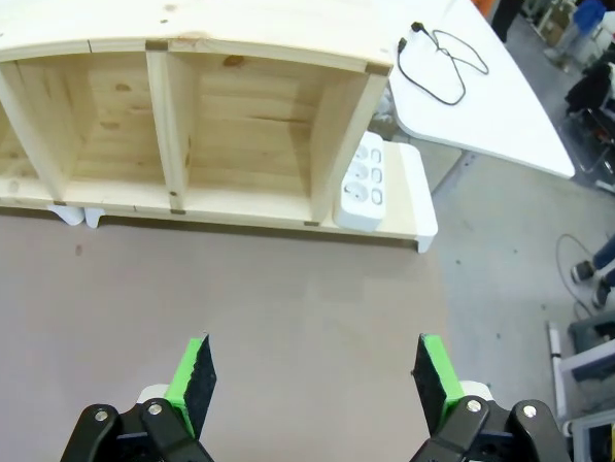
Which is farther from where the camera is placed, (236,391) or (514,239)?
(514,239)

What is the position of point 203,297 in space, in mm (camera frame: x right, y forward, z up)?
(-148, 512, -94)

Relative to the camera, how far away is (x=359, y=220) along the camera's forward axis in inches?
21.04

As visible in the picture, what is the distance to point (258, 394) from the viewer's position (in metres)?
0.459

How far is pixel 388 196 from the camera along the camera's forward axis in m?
0.606

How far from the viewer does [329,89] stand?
0.484 metres

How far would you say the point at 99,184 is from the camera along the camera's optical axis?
487mm

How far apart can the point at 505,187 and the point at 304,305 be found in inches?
83.57

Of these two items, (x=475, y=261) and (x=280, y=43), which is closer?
(x=280, y=43)

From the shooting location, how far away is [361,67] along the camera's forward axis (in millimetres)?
301

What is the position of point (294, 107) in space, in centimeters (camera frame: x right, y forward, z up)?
(-2.1, 57.5, 19.6)

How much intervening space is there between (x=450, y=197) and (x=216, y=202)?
1.771 m

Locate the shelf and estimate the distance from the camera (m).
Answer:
(182,28), 0.276 m

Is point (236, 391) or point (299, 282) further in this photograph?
point (299, 282)

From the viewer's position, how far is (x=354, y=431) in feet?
1.498

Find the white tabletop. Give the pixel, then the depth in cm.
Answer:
(497, 114), 93.7 cm

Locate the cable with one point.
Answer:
[455, 66]

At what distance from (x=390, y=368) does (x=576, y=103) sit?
3.637m

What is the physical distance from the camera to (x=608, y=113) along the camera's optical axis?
2.676m

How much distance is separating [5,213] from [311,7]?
585mm
